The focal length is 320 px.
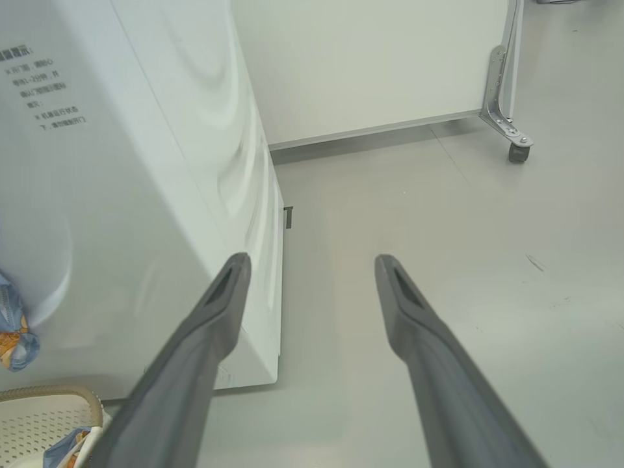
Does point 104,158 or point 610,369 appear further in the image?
point 610,369

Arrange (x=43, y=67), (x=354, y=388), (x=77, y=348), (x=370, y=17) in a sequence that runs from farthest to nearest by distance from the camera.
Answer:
1. (x=370, y=17)
2. (x=354, y=388)
3. (x=77, y=348)
4. (x=43, y=67)

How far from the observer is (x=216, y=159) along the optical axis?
330 millimetres

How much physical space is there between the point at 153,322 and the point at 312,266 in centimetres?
35.2

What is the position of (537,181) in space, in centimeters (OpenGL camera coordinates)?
(49.4, 11.5, -71.4)

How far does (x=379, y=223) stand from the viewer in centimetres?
69.6

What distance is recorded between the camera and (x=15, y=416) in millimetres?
376

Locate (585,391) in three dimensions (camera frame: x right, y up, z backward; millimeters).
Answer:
(347, -200, -407)

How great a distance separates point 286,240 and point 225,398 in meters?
0.34

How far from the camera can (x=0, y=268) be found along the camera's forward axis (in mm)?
280

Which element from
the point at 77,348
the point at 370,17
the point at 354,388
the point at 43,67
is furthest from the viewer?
the point at 370,17

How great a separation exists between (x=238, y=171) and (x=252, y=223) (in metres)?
0.08

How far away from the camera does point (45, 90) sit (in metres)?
0.17

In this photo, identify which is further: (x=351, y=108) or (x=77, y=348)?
(x=351, y=108)

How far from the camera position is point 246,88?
522 mm

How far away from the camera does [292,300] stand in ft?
1.89

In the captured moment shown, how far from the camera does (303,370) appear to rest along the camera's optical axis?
48.1 centimetres

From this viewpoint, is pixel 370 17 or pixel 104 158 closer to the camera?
pixel 104 158

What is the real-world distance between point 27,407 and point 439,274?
626mm

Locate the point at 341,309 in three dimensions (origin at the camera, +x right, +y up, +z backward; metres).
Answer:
(0.049, -0.128, -0.550)

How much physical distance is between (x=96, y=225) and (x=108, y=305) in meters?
0.10

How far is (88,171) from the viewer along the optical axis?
0.662 ft

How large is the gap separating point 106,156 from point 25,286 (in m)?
0.21
